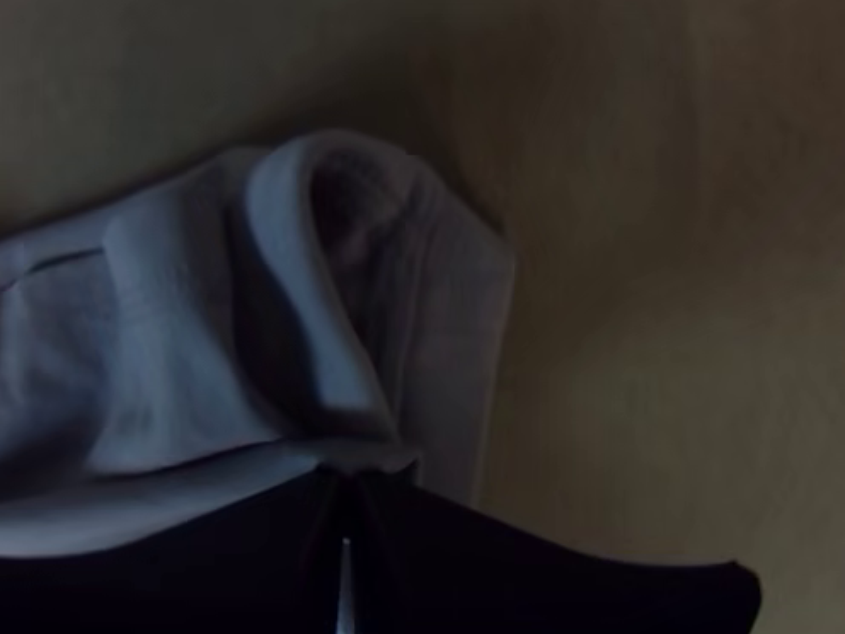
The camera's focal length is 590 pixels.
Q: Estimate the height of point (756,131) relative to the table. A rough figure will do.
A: 0 centimetres
